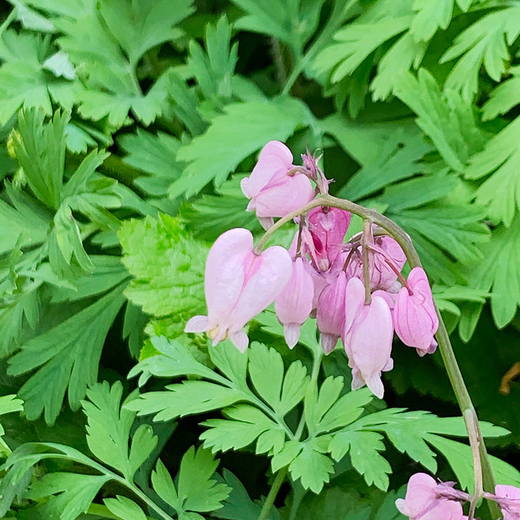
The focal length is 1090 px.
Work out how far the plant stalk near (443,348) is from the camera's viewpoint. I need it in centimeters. Looks like 25.7 centimeters.
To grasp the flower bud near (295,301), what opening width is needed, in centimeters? Looks like 0.8 centimeters.
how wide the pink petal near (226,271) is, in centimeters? I'd say 0.8 centimeters.
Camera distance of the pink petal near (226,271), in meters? 0.229 meters.
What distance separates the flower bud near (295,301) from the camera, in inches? Around 9.2 inches.
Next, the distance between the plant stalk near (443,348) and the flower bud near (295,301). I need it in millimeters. It comes to 44 millimeters.
